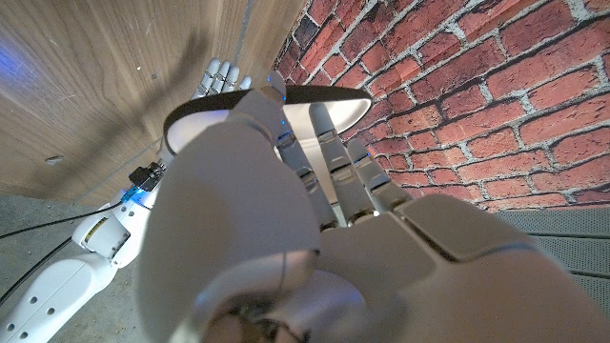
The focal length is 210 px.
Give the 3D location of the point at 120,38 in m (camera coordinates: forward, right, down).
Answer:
(0.260, -0.221, -0.156)

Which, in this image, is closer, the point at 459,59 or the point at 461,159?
the point at 459,59

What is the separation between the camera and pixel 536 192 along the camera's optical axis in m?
0.559

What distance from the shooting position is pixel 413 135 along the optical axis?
26.81 inches

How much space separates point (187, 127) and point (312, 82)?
0.734 metres

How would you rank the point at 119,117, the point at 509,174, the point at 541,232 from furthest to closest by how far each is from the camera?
the point at 541,232, the point at 509,174, the point at 119,117

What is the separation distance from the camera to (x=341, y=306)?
50 mm

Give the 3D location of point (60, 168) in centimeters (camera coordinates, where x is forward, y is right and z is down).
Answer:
(35.8, -40.5, -1.4)

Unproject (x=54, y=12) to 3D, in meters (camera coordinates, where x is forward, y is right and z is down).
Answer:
(0.192, -0.222, -0.136)

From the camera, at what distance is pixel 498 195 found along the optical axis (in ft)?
2.032

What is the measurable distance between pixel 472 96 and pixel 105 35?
0.688 meters

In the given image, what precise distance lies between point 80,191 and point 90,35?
0.394m

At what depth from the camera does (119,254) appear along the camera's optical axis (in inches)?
13.07

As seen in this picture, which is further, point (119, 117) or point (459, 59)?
point (459, 59)

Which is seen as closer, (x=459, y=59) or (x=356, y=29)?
(x=459, y=59)

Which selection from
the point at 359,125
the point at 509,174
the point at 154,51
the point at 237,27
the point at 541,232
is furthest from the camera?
the point at 541,232

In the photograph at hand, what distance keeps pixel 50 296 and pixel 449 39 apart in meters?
0.803

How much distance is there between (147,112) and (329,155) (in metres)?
0.464

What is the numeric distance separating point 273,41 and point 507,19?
54.9 cm

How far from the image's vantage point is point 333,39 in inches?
25.63

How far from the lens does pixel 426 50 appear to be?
1.670 feet

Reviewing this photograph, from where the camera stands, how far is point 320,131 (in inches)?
5.40

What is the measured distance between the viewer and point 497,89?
474mm
